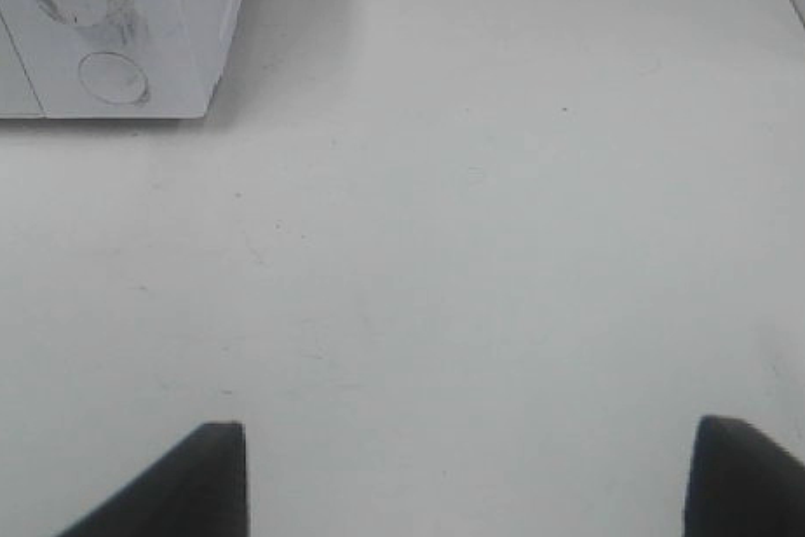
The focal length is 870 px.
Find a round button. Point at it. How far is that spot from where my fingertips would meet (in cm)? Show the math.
Where the fingertips would meet: at (469, 481), depth ≈ 12.0 cm
Round button: at (110, 75), depth ≈ 48.7 cm
Ahead = object depth - fingertip depth = 48.7 - 12.0 = 36.7 cm
Right of the fingertips ≈ -19.9 cm
Down from the fingertips ≈ -13.1 cm
Straight-line distance = sqrt(ahead^2 + right^2 + down^2) = sqrt(36.7^2 + (-19.9)^2 + (-13.1)^2) = 43.8 cm
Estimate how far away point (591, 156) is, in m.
0.524
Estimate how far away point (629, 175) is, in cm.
51.4
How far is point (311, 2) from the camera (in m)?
0.625
